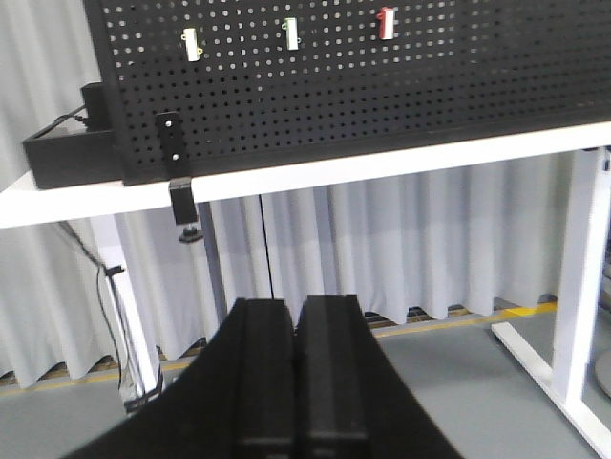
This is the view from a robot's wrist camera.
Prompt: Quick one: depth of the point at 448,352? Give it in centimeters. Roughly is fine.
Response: 153cm from the camera.

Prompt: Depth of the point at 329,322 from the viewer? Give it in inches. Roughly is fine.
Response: 4in.

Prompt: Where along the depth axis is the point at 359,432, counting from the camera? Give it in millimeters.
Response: The point at 359,432 sits about 69mm away.

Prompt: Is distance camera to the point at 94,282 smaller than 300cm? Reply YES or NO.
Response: YES

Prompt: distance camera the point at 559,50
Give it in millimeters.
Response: I'd say 695mm.

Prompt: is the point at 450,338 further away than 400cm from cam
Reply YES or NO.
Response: NO

